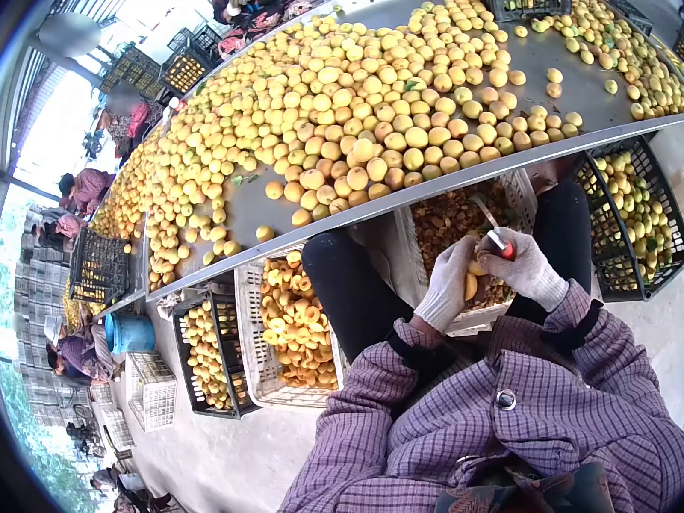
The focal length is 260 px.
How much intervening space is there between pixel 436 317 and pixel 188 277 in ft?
2.13

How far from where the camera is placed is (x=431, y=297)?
13.94 inches

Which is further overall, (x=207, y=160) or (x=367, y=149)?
(x=207, y=160)

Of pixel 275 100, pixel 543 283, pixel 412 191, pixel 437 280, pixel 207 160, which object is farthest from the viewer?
pixel 207 160

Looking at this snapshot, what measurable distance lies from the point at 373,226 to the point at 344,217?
17.49 inches

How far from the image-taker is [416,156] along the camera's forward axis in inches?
18.53

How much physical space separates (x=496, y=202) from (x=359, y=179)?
48.3 cm

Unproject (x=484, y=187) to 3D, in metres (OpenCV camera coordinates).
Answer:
(0.446, -0.216, 0.716)

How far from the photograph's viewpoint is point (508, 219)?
65.7 centimetres

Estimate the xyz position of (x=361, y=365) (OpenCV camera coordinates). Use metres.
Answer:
(0.028, 0.171, 0.384)

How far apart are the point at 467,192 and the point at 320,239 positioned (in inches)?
21.05

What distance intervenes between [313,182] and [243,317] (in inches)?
20.21

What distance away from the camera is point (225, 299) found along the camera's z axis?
0.93 meters

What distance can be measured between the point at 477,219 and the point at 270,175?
614mm

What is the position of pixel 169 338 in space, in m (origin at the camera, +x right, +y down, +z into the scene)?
(-1.141, 0.544, 1.392)

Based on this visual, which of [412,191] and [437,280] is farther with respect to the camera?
[412,191]

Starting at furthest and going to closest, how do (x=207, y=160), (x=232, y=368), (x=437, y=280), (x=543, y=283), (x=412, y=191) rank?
(x=232, y=368) → (x=207, y=160) → (x=412, y=191) → (x=437, y=280) → (x=543, y=283)

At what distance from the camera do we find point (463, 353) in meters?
0.38

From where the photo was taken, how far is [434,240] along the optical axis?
76.8 centimetres

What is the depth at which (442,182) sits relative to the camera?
0.42 meters

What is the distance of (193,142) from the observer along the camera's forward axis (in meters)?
0.72

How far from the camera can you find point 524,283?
0.904 feet
